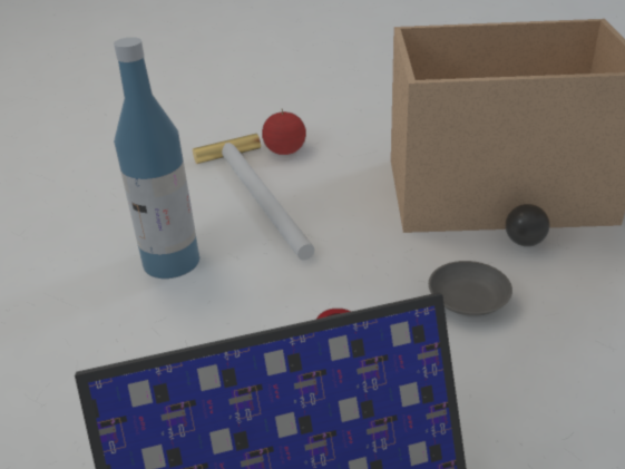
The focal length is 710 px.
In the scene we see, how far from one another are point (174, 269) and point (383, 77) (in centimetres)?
69.7

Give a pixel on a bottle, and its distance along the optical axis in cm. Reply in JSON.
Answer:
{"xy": [153, 172], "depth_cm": 82.9}

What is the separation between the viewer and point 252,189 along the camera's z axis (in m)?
1.054

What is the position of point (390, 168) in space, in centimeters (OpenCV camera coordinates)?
(12.4, -10.4, 112.5)

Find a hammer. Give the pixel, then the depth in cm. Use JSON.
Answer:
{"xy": [256, 187], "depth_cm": 104.9}

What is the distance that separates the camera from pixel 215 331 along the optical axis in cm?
83.5

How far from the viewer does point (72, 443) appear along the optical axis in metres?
0.710

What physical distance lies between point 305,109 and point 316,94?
2.76 inches

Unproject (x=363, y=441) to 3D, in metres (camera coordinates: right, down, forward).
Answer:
(0.043, 0.176, 0.601)

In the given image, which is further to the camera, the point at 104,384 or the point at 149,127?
the point at 149,127

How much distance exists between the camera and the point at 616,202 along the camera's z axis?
0.951m

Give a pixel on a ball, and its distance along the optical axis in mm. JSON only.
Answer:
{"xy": [527, 225], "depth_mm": 907}

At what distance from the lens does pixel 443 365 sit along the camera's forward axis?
2.001ft

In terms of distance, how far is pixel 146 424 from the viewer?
0.560 metres

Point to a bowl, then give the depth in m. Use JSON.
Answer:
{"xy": [470, 287], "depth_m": 0.873}

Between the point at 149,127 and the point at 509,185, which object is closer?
the point at 149,127

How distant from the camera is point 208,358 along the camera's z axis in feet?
1.852

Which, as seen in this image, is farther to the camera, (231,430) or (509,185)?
(509,185)

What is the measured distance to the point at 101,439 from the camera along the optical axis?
55.4 centimetres

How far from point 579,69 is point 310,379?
706 millimetres

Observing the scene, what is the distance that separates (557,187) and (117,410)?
0.643m
